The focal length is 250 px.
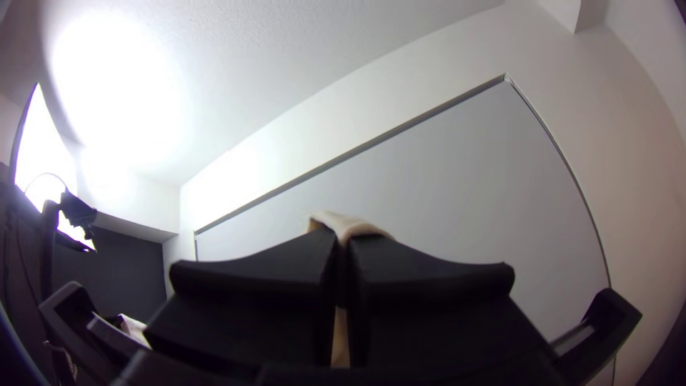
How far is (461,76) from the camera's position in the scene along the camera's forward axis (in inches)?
34.01

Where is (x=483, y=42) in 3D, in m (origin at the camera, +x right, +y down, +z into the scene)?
(0.620, -0.538, 0.861)

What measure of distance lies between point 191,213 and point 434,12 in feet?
5.634

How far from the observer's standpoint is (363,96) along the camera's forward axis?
1.016 m

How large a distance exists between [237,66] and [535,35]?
4.458 ft

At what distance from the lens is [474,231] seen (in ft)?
2.265

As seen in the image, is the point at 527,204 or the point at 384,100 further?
the point at 384,100

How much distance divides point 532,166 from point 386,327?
89.2 cm

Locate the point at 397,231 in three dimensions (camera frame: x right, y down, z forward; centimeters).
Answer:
(18.3, 23.1, 79.8)

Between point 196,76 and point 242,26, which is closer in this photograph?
point 242,26

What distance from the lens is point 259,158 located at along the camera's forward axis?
115.0cm

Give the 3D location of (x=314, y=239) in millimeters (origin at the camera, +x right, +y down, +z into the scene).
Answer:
(-9, 24, 76)

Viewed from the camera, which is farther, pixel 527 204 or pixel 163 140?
pixel 163 140

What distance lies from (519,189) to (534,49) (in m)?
0.645

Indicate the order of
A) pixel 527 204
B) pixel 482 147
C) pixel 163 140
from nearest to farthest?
pixel 527 204 → pixel 482 147 → pixel 163 140

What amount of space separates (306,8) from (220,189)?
3.261 ft

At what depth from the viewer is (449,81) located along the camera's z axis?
878 mm

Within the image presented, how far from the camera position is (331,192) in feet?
3.098

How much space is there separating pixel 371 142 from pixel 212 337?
3.028 ft

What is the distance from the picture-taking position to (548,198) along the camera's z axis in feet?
1.976

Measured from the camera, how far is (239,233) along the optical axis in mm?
1083

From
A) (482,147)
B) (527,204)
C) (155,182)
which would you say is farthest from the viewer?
(155,182)

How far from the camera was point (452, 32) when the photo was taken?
939 millimetres
